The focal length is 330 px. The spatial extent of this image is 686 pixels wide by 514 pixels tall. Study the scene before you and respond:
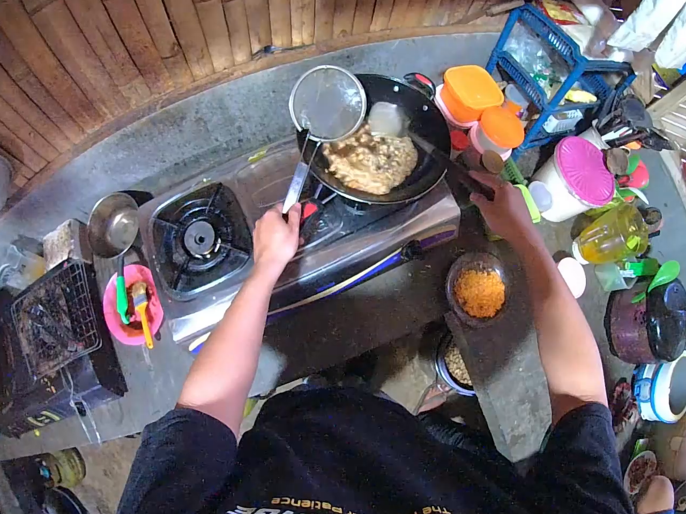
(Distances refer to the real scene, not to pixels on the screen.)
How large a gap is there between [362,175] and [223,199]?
0.314m

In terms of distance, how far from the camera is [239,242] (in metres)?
0.690

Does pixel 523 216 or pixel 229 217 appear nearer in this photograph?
pixel 523 216

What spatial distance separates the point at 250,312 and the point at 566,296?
41.4cm

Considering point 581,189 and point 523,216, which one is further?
point 581,189

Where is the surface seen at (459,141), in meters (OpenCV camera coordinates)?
(0.305, -0.309, 0.800)

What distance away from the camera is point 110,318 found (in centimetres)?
70.6

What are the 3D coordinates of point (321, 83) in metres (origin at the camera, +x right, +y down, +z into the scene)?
(-0.044, -0.331, 0.568)

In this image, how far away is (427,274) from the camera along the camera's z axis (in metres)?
0.829

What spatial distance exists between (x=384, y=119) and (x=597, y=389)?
2.077ft

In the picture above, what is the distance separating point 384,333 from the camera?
2.754 feet

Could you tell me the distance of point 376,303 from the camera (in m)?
0.803

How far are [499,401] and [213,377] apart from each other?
29.13 inches

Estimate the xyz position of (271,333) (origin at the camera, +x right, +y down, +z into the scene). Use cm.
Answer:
(-16.2, 17.2, 71.9)

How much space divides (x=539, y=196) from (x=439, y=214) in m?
0.306

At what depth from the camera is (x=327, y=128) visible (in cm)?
60.7

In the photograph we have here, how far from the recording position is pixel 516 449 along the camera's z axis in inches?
27.72

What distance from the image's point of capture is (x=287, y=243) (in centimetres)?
49.8

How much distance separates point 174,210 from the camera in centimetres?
70.3

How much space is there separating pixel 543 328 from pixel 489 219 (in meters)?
0.180
